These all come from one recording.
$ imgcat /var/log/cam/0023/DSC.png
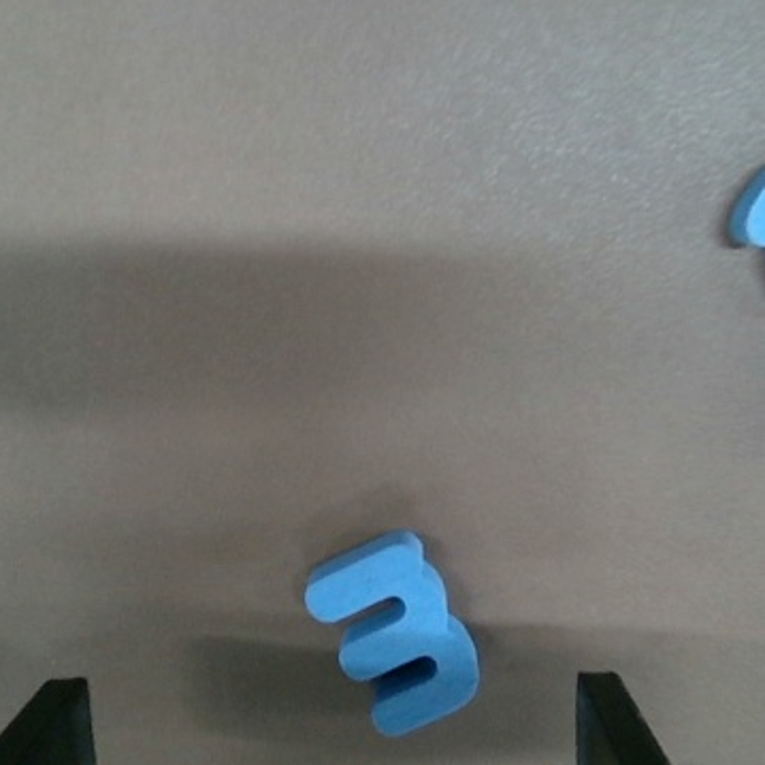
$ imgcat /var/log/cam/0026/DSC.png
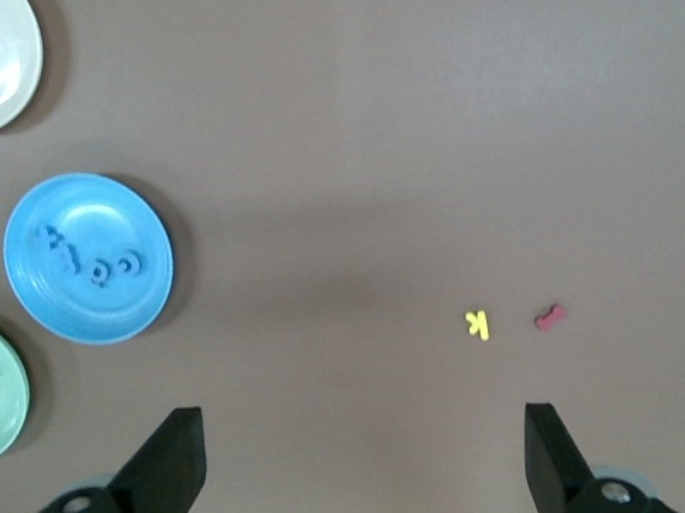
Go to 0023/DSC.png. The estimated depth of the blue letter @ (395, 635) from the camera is 16 centimeters.
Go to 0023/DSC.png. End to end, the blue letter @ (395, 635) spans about 4 centimeters.
